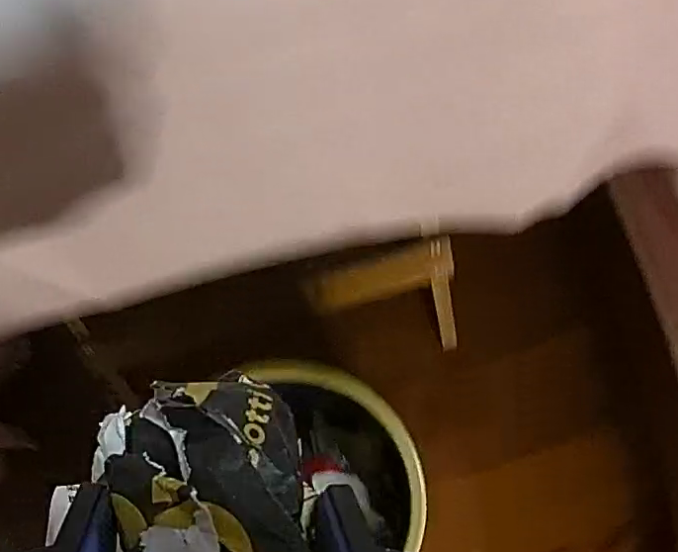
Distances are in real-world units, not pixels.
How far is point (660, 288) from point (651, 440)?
335 mm

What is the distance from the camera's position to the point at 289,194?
0.582 feet

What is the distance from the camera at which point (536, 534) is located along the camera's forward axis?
2.081ft

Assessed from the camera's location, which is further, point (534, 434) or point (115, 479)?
point (534, 434)

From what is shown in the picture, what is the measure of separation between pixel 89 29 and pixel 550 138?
13.6 cm

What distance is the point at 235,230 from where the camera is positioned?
18.8cm

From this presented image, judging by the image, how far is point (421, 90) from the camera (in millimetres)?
150

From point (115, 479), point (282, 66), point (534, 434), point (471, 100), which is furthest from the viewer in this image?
point (534, 434)

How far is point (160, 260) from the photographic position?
0.192m

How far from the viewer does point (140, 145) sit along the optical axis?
0.470 ft

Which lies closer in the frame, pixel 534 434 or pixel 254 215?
pixel 254 215

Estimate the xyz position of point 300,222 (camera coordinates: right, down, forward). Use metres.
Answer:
(-0.012, -0.017, 0.193)

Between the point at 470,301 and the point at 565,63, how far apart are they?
60.5 centimetres

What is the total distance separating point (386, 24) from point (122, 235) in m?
0.100

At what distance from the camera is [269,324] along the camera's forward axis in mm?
757

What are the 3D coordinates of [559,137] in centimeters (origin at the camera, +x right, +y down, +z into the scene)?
(7.1, -4.4, 18.1)

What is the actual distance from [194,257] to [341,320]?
1.841 feet

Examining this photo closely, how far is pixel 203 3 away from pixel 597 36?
0.101m

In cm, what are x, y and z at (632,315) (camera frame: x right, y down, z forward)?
(36.3, 3.9, 68.4)

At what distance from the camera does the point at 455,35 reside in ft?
0.443

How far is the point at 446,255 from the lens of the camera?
0.612 metres

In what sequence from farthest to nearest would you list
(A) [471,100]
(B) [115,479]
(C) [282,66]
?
(A) [471,100] > (C) [282,66] > (B) [115,479]

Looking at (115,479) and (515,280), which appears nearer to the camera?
(115,479)
